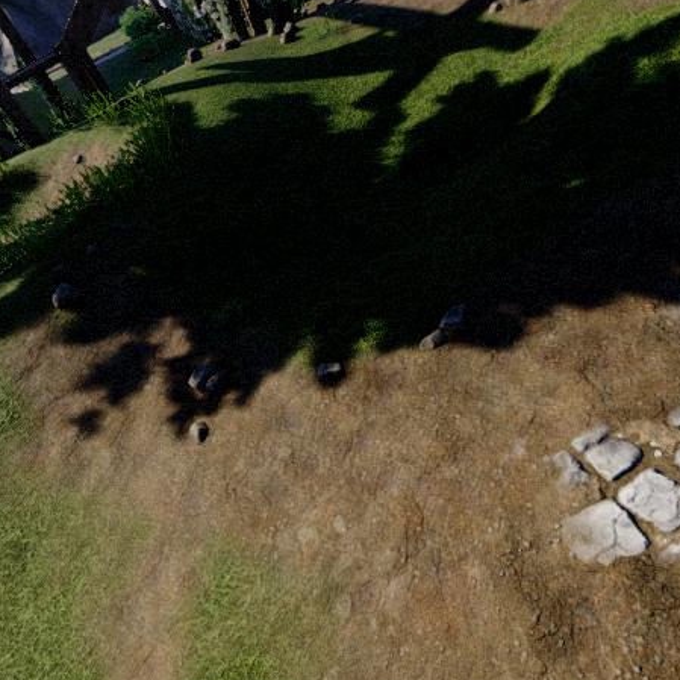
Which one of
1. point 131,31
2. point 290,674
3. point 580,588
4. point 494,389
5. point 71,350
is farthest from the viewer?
point 131,31

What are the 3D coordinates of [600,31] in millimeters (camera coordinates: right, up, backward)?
(2852, 3400, -5761)

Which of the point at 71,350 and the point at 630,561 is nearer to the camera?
the point at 630,561

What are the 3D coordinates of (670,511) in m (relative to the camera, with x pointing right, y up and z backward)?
(1.54, -0.82, -2.38)

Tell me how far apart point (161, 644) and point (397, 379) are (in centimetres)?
232

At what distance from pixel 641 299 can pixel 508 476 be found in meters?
1.51

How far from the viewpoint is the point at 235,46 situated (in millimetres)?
9793

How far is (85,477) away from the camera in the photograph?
4.13 m

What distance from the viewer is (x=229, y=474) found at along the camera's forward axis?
3.54 m

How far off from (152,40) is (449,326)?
2669cm

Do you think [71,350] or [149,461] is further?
[71,350]

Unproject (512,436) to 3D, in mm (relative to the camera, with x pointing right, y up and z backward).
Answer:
(993, -576, -2895)

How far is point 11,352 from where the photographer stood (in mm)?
5192

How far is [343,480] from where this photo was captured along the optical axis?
3.10 metres

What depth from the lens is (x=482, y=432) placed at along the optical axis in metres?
2.99

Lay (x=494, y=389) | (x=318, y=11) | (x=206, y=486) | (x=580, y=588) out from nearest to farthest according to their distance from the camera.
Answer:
(x=580, y=588) → (x=494, y=389) → (x=206, y=486) → (x=318, y=11)

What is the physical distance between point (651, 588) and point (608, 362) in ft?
4.21

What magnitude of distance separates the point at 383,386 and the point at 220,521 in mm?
1498

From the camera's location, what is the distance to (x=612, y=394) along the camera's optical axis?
2.87 m

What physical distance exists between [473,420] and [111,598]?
280 centimetres

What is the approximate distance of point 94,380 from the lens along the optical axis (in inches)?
191

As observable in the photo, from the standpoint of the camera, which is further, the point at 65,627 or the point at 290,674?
the point at 65,627

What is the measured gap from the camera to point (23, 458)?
4410 millimetres
